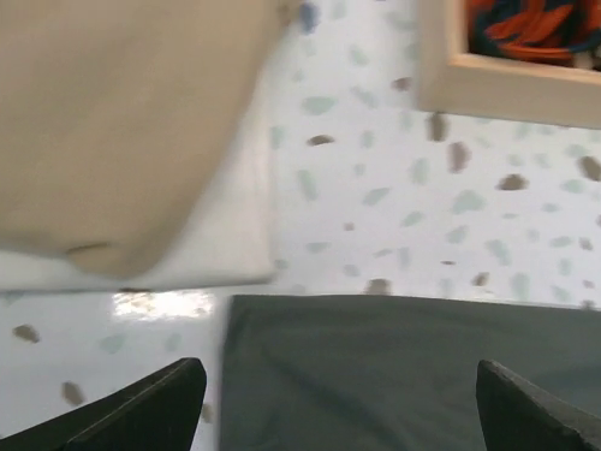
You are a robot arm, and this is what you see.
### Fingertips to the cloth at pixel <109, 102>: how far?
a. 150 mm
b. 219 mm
a.

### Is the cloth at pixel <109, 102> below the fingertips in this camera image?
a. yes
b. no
b.

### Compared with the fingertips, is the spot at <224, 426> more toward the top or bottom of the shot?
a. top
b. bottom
b.

